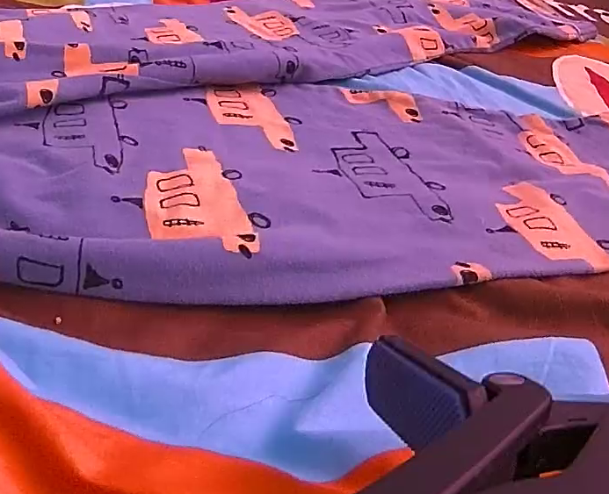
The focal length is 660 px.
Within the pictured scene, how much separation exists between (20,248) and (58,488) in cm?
10.7

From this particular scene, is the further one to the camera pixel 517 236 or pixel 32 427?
pixel 517 236

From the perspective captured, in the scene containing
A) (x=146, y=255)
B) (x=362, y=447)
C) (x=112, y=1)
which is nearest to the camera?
(x=362, y=447)

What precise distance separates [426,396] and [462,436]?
0.031m

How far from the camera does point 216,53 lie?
384 mm

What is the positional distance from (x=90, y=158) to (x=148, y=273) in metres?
0.085

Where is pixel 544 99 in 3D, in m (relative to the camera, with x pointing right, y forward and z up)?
(0.178, 0.445, 0.101)

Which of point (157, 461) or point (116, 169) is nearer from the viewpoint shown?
point (157, 461)

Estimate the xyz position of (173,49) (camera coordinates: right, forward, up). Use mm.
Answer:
(-76, 374, 118)

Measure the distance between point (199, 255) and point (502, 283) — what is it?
0.382ft

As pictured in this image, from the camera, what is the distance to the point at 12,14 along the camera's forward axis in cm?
40.4

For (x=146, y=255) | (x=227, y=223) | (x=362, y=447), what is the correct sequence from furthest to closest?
(x=227, y=223), (x=146, y=255), (x=362, y=447)

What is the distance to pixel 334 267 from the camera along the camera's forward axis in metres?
0.242

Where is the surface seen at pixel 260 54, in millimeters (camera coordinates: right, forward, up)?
(-24, 382, 115)

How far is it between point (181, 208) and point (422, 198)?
112 mm

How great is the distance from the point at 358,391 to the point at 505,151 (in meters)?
0.211

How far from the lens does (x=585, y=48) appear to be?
564 mm

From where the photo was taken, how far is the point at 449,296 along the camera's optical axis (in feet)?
0.802

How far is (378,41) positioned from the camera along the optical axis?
17.78 inches

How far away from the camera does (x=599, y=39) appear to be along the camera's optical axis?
594 millimetres

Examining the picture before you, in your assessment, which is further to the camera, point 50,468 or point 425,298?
point 425,298

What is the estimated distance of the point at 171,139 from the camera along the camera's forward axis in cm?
31.1

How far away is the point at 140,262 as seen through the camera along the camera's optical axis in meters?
0.221
